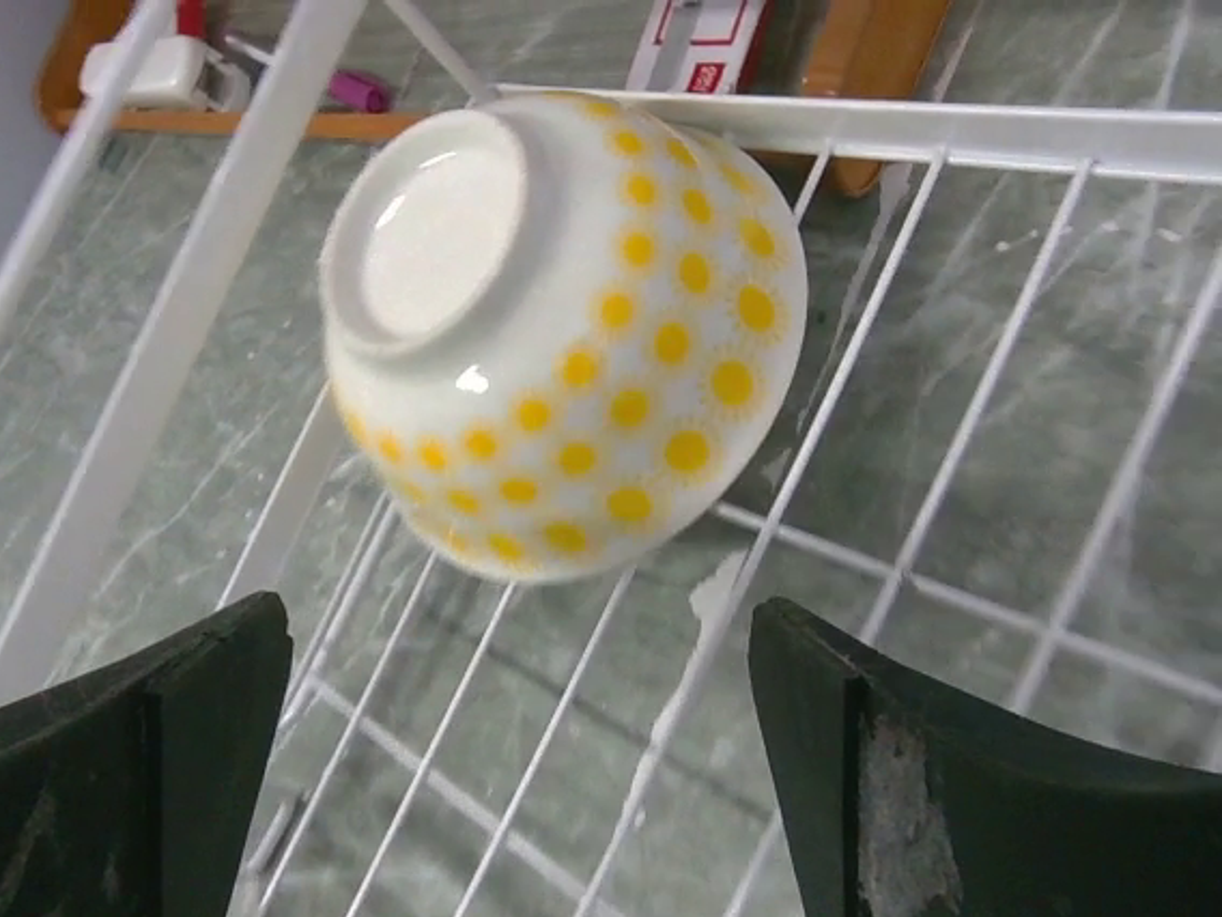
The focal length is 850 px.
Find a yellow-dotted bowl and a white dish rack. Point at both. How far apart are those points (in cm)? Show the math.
Yellow-dotted bowl: pixel (564, 278), depth: about 15.5 cm
White dish rack: pixel (1081, 149), depth: about 15.5 cm
Gap in the image plane: about 9.9 cm
Depth gap = 15.5 - 15.5 = 0.0 cm
Total distance = sqrt(gap in the image plane^2 + depth gap^2) = sqrt(9.9^2 + 0.0^2) = 9.9 cm
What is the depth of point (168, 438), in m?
0.385
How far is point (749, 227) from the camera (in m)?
0.173
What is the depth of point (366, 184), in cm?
18.3
